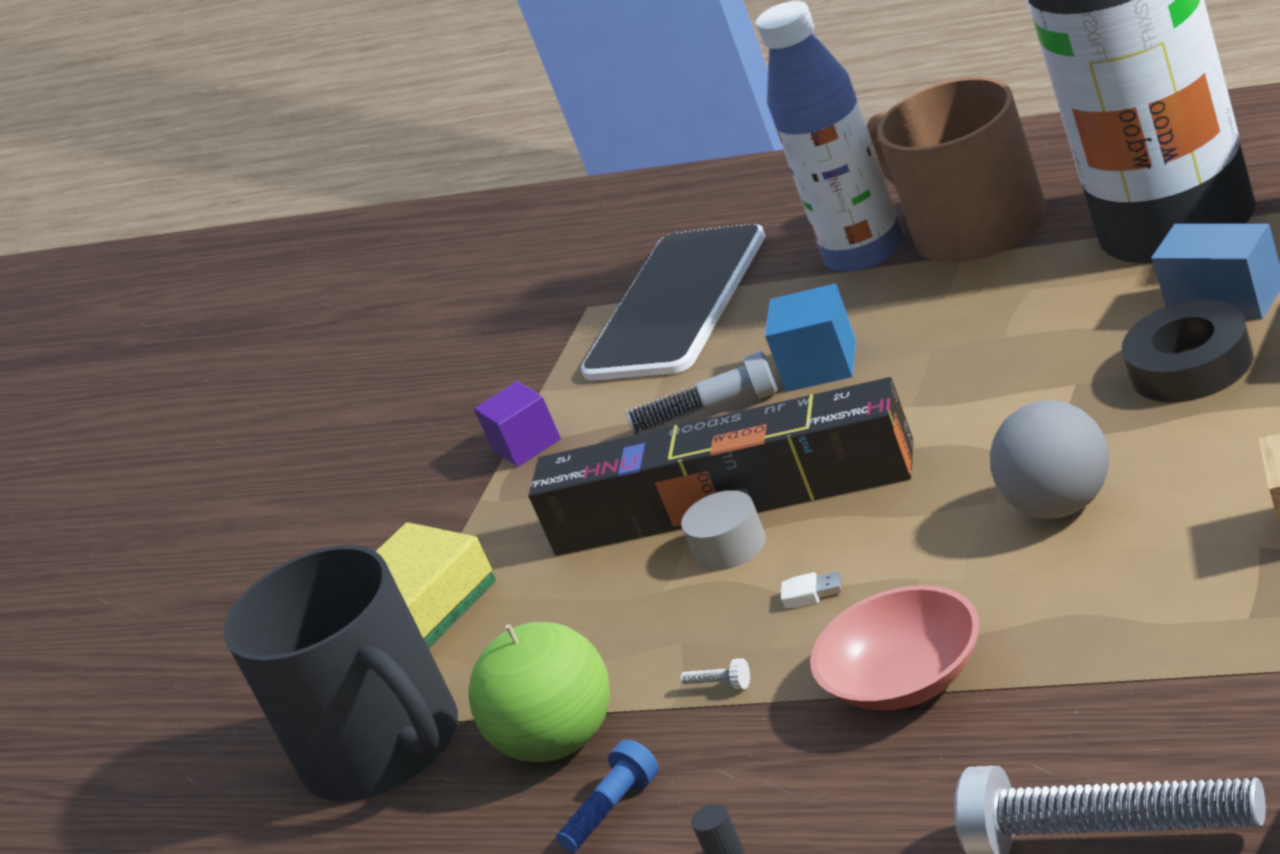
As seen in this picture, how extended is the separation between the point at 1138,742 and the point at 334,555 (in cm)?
41.1

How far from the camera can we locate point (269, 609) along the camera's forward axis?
1306 mm

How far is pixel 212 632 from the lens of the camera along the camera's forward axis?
145.8cm

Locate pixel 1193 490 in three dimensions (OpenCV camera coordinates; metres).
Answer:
(0.263, 0.030, 1.255)

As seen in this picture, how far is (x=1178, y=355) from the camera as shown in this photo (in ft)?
4.326

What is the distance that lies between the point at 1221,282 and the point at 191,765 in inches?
23.01

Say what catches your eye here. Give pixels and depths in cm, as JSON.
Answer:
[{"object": "block", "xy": [1220, 266], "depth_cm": 134.7}]

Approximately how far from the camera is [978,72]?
3.160m

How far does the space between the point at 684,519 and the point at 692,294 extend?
255 mm

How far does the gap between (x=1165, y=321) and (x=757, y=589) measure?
252 mm

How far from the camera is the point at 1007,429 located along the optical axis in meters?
1.255

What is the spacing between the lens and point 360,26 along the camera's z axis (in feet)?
13.146

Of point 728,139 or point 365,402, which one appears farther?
point 728,139

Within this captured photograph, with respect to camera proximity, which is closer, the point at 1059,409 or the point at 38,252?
the point at 1059,409

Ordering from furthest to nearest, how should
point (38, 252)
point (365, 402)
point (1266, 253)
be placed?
point (38, 252) → point (365, 402) → point (1266, 253)

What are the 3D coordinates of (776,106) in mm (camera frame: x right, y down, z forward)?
(77, -182, 1497)

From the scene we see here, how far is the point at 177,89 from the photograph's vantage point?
4055mm

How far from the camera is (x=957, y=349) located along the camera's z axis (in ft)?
4.696
